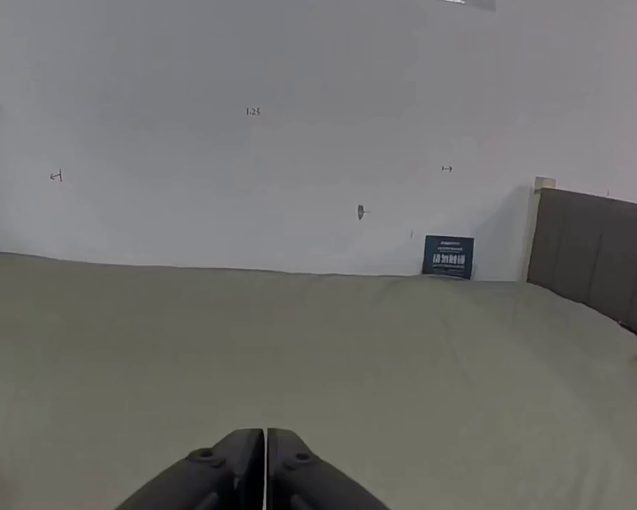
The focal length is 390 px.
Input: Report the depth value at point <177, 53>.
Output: Approximately 101 cm.
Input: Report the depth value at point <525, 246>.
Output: Approximately 122 cm.
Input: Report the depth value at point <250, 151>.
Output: Approximately 110 cm.
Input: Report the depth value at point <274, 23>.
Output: Approximately 102 cm.
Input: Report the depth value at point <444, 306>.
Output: Approximately 90 cm.
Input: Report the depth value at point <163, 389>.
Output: Approximately 48 cm.
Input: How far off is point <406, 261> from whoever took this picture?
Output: Approximately 123 cm.
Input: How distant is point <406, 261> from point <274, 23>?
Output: Approximately 83 cm.
